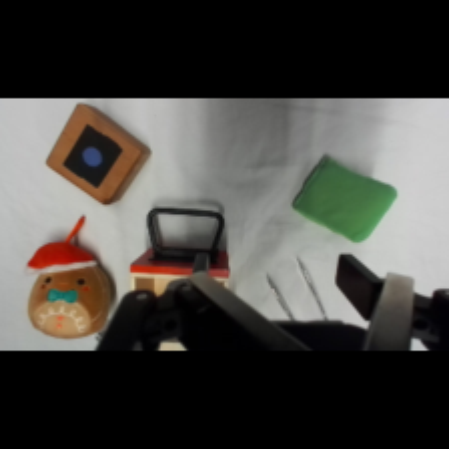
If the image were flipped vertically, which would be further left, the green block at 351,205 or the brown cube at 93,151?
the brown cube
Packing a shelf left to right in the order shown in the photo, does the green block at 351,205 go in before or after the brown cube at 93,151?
after
